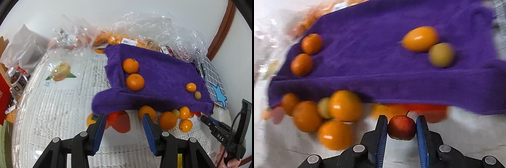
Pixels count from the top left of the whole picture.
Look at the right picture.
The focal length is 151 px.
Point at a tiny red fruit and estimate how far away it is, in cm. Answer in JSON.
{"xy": [401, 127], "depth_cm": 10.9}
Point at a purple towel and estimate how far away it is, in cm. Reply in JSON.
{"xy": [389, 51], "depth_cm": 20.7}
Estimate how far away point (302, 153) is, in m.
0.14
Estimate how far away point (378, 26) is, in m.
0.26
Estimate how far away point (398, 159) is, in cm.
12.2
